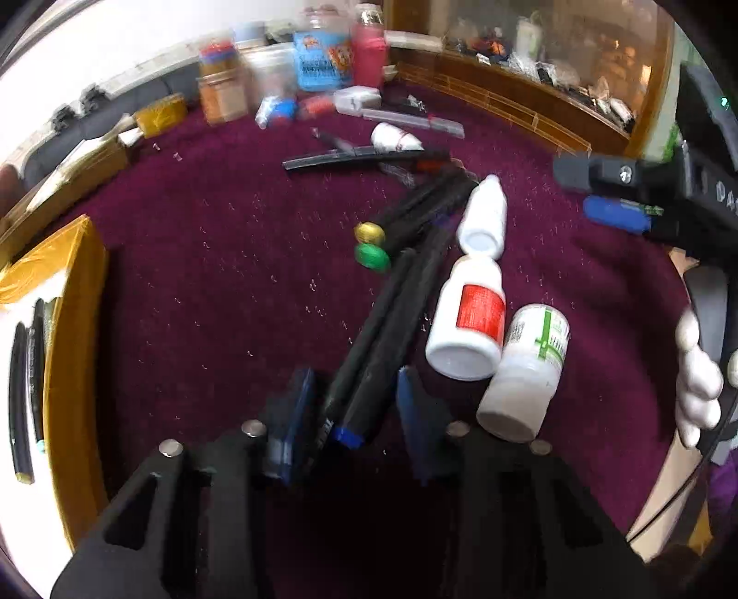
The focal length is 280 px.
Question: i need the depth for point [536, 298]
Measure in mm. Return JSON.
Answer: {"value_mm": 168}

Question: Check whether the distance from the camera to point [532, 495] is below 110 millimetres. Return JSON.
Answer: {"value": true}

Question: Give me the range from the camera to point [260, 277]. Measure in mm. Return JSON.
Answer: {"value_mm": 172}

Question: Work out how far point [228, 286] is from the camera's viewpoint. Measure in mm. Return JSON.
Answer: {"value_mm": 167}

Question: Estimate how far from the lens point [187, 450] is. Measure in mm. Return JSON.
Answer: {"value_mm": 63}

